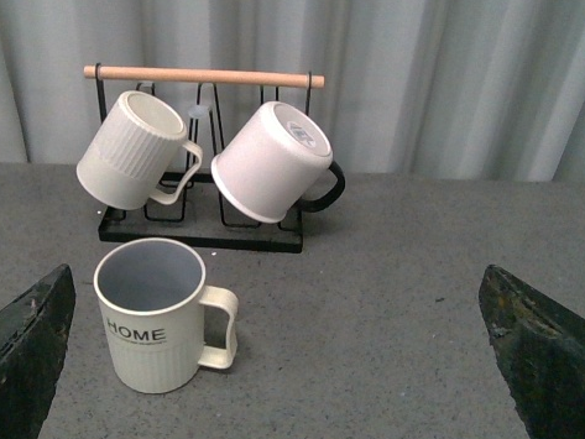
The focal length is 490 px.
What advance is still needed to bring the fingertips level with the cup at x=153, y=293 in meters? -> 0.245
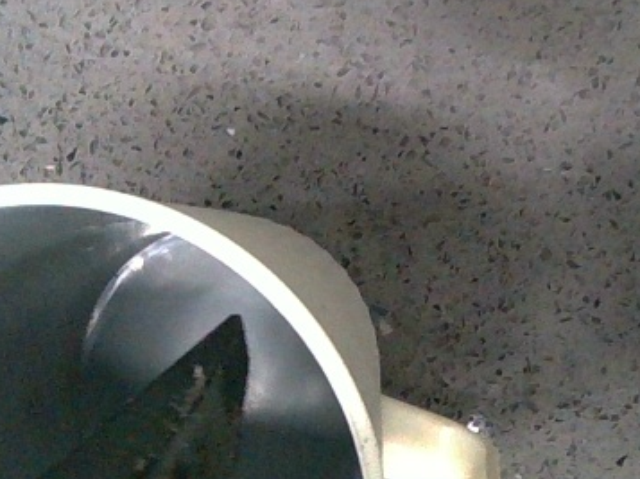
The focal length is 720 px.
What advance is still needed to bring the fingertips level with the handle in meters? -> 0.019
